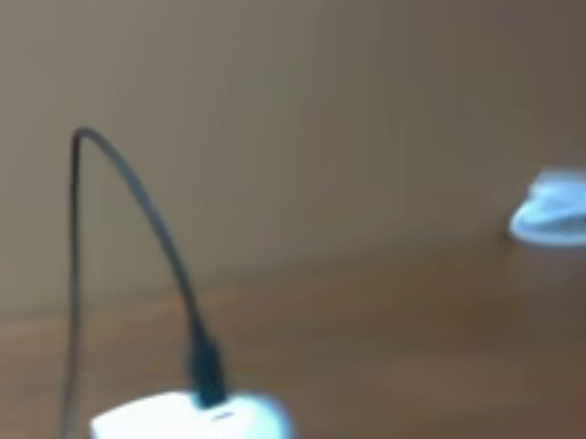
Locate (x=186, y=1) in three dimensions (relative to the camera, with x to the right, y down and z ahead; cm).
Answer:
(-6.5, -12.9, 58.6)

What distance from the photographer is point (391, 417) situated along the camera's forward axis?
1.581 ft

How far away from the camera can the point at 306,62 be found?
619mm

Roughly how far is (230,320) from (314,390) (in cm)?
10.5

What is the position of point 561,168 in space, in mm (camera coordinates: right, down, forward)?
(167, -30, 690)

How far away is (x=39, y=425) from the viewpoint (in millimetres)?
486

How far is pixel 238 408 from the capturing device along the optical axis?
1.238 feet

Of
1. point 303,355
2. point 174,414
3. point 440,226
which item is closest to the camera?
point 174,414

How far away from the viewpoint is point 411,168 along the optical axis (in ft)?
2.170

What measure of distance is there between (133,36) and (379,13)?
149 millimetres

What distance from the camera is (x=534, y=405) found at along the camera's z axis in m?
0.489

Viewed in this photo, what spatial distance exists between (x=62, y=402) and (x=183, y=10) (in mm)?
245

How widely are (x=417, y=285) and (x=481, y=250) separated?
66 mm

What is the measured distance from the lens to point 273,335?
57.2 centimetres

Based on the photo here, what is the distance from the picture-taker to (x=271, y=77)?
61.6cm

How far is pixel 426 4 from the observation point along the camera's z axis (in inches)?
24.76

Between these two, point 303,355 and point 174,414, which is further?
point 303,355

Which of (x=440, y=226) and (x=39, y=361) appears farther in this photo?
(x=440, y=226)

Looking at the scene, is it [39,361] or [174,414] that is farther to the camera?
[39,361]

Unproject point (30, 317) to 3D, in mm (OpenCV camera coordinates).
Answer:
(-173, 64, 615)

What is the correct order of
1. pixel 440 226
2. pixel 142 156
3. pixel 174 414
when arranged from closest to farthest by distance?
pixel 174 414 < pixel 142 156 < pixel 440 226

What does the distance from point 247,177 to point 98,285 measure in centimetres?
12.0

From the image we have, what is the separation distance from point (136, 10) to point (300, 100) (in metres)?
0.118
